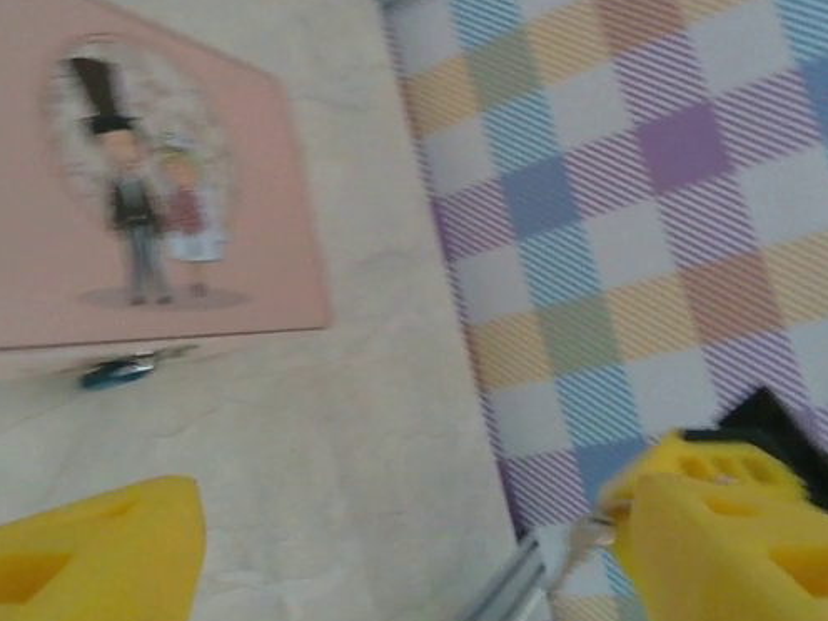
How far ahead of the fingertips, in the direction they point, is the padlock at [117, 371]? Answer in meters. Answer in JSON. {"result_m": 0.20}
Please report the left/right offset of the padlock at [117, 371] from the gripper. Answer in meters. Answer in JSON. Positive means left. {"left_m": 0.15}
